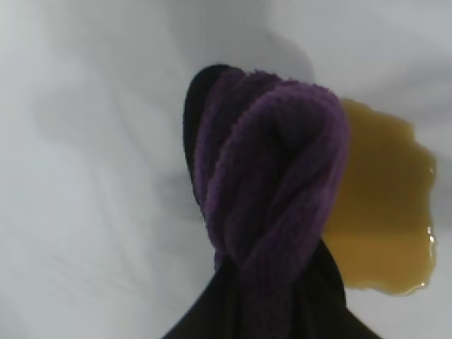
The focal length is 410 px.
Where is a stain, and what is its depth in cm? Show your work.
Pixel: (388, 223)
Endpoints: (373, 289), (398, 118)
Size in the image = √((398 - 373)² + (289 - 118)²) = 173 px
Actual size ≈ 6.5 cm
Depth = focal length · actual size / size in the image = 410 · 6.5 / 173 = 15.4 cm
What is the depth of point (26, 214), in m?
0.222
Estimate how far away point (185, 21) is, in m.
0.163
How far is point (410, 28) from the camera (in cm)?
13.2
